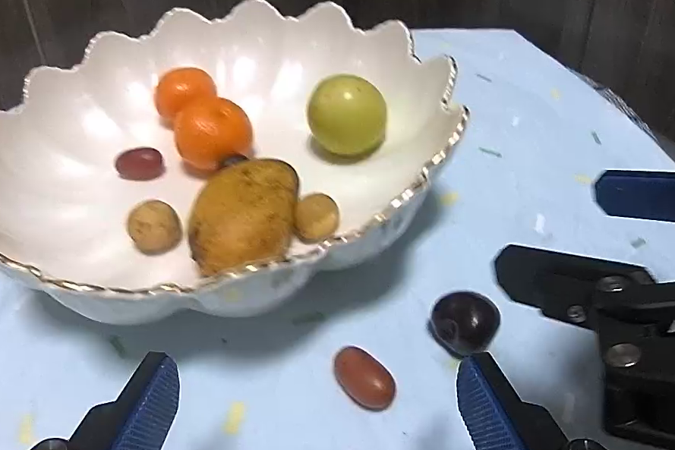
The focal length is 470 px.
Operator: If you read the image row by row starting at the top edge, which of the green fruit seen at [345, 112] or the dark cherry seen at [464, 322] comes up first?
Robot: the green fruit
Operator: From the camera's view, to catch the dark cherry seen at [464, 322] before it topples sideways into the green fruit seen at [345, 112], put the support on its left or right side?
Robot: left
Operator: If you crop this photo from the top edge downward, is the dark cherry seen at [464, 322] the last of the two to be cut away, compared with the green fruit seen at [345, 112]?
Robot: yes
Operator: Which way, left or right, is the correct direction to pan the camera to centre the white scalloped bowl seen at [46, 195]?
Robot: left
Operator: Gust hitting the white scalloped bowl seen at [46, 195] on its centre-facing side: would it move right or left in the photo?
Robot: left
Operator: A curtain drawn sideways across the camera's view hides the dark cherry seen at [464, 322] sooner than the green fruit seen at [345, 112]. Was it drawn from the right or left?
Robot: right
